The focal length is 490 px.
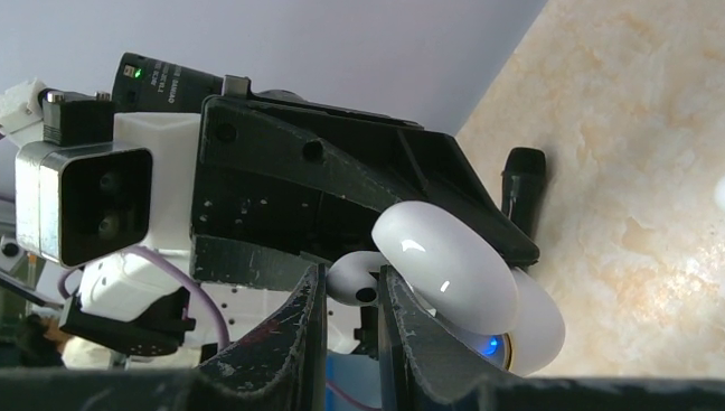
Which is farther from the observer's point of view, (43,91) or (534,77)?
(534,77)

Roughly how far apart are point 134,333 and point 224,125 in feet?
1.216

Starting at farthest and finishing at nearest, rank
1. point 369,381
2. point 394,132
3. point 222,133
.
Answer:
point 369,381, point 394,132, point 222,133

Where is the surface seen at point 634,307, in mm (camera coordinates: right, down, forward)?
(244, 91, 427)

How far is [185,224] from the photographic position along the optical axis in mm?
202

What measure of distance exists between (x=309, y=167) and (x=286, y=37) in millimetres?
536

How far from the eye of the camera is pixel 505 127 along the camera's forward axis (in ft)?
2.103

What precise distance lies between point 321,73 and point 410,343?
65.6 cm

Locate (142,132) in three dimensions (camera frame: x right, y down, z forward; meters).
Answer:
(-0.085, -0.028, 0.187)

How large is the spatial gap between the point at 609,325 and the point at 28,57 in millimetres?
739

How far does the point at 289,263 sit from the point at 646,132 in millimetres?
409

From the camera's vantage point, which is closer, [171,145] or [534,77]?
[171,145]

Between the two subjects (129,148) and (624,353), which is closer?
(129,148)

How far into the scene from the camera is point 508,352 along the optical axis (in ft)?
0.396

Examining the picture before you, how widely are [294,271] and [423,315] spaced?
9.5cm

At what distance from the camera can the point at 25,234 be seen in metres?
0.170

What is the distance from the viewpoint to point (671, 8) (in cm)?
45.2

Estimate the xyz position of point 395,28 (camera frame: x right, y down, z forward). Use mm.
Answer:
(46, -247, 674)

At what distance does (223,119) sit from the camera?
0.170 m

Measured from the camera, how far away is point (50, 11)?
58.2cm

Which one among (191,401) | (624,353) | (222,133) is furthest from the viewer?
(624,353)

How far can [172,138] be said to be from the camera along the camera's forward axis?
190 mm

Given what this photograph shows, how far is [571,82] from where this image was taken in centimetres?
55.0
